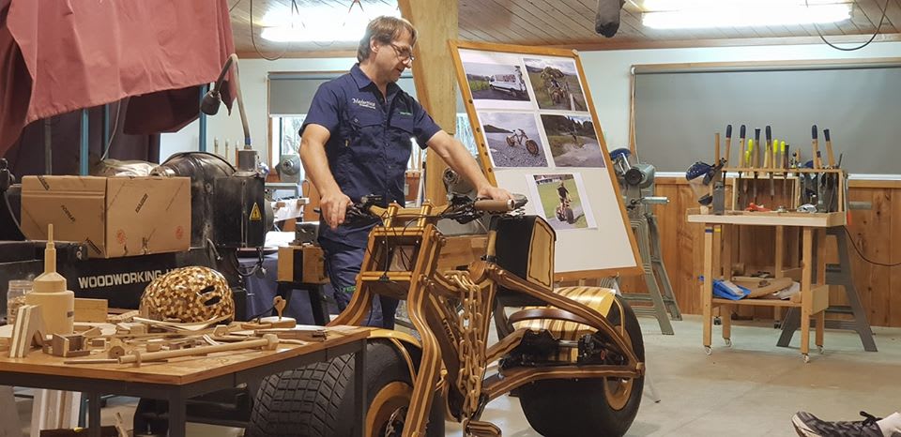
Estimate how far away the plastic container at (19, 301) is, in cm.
238.7
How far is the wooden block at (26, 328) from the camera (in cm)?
196.8
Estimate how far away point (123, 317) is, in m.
2.477
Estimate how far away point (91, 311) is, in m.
2.459
